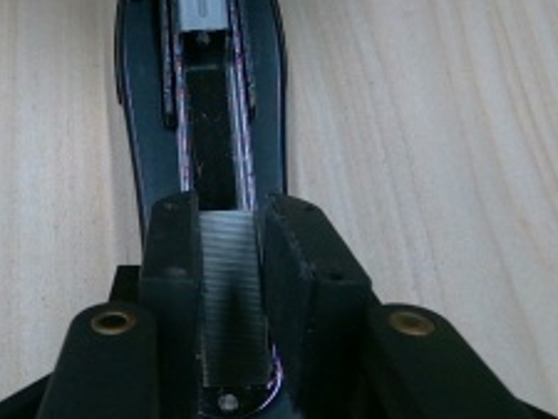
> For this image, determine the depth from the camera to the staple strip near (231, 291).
Approximately 11 centimetres.
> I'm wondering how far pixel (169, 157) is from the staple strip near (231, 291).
Approximately 6 centimetres.
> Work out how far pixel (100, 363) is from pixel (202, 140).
Approximately 8 centimetres.
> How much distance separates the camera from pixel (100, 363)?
Approximately 6 centimetres.
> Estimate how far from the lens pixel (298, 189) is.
Approximately 17 centimetres.
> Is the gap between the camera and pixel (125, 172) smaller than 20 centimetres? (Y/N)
Y.
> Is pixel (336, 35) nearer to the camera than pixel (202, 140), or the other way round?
Pixel (202, 140).
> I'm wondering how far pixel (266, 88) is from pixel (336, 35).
Approximately 3 centimetres.
